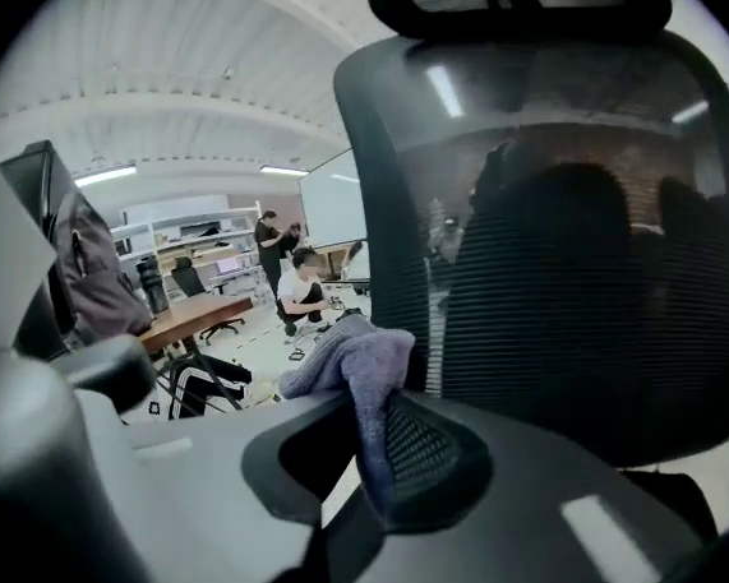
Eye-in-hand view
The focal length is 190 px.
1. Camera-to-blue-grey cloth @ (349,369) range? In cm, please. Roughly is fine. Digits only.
9
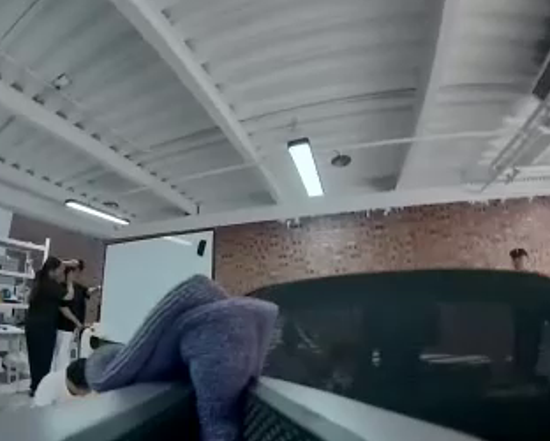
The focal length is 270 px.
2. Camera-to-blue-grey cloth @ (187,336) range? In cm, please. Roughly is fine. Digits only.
8
